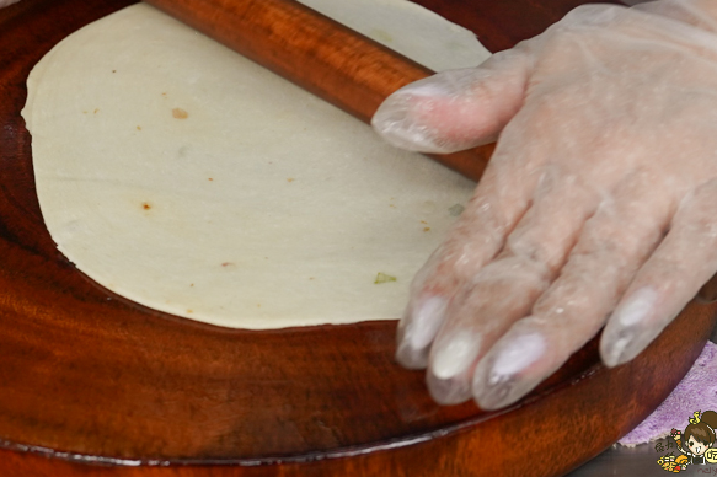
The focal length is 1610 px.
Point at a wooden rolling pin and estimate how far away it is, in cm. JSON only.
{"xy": [265, 27], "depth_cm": 63.7}
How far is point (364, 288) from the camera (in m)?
0.550
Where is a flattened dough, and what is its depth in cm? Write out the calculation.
Position in the image: (236, 170)
Endpoints: (33, 140), (465, 203)
Size in pixels = √((465 - 33)² + (203 - 140)²) = 437 px
Real size ≈ 16.3 cm
Distance = focal length × real size / size in pixels = 1610 × 16.3 / 437 = 60.1 cm
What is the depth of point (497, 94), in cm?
56.9
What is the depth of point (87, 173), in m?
0.600
